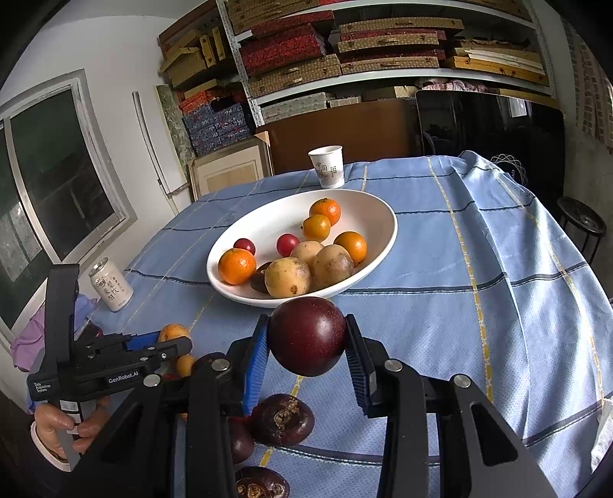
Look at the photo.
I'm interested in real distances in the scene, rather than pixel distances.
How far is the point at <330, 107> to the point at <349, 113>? 11.1 centimeters.
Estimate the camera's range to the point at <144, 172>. 117.3 centimeters.
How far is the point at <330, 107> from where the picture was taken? 108.1 centimeters.
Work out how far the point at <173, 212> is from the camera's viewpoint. 143.1 centimeters.
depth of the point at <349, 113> 106.6 centimeters.
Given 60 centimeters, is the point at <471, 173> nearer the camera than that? Yes.
